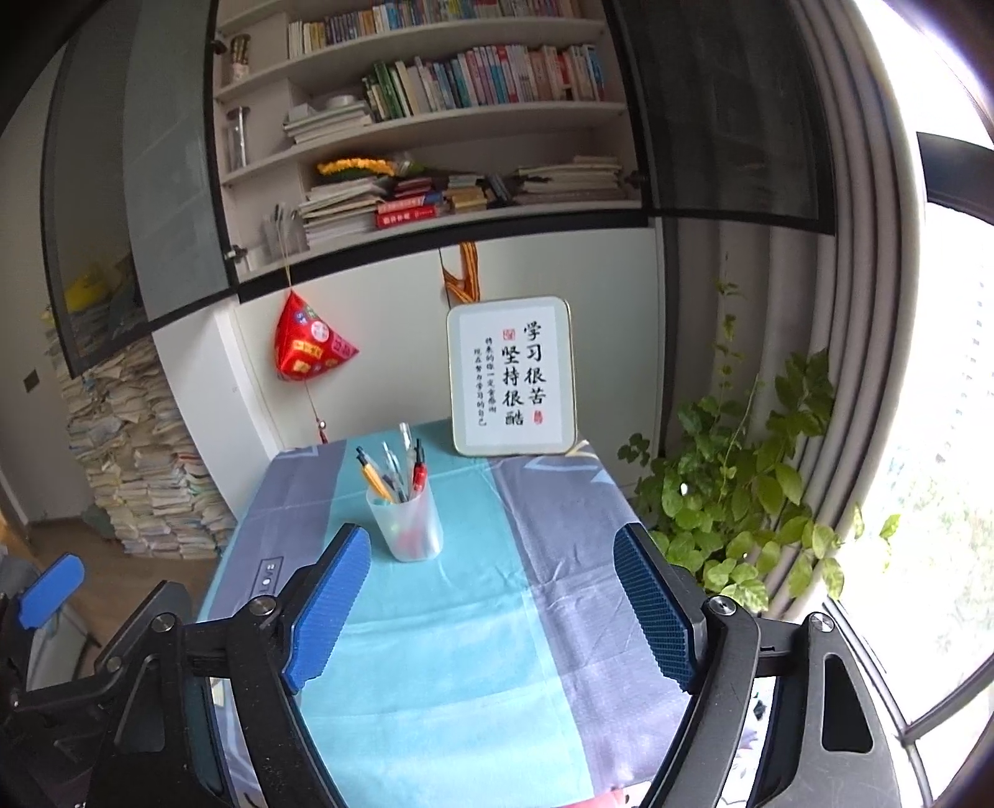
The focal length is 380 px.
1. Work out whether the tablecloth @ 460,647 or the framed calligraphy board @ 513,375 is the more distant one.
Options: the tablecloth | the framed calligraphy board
the framed calligraphy board
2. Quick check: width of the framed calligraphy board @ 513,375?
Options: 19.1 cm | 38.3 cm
19.1 cm
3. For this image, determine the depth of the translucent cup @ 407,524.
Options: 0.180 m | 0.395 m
0.395 m
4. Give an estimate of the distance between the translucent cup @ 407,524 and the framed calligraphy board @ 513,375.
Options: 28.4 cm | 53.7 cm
28.4 cm
